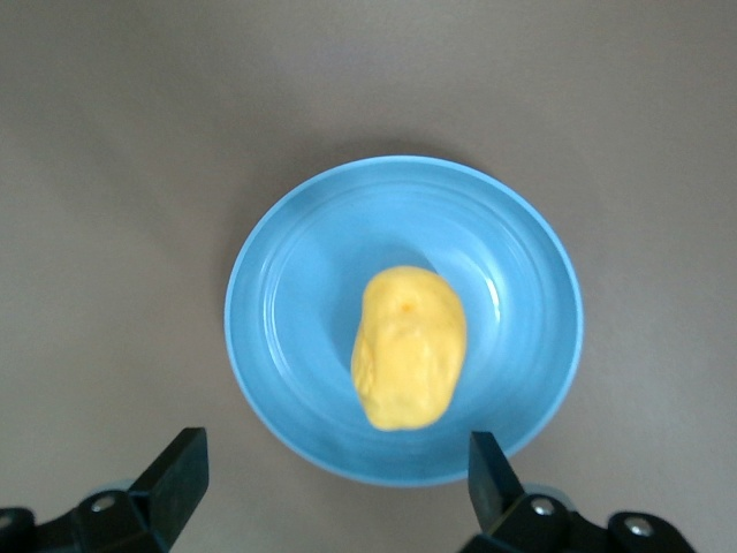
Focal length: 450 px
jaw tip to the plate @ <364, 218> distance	12.6 cm
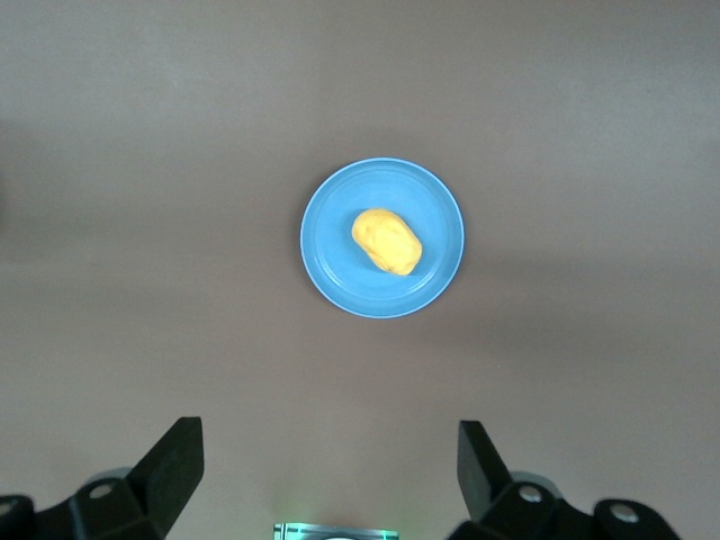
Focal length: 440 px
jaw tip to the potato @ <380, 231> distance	35.3 cm
